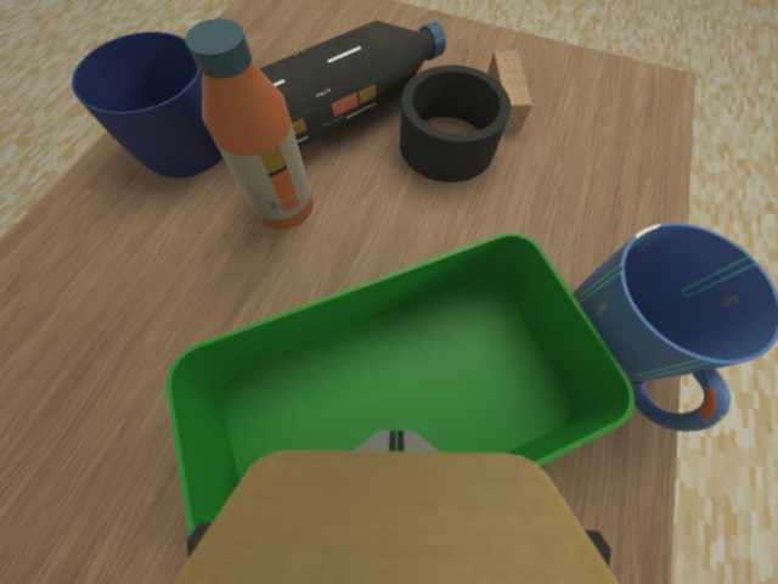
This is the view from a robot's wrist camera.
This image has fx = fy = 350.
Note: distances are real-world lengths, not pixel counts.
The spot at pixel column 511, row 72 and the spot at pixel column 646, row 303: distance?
~0.25 m.
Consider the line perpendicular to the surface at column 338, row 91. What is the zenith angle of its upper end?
~60°.
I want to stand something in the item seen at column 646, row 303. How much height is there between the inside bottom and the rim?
~0.09 m.
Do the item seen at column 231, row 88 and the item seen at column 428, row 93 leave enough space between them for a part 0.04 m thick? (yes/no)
Yes.
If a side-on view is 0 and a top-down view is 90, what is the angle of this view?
~66°.
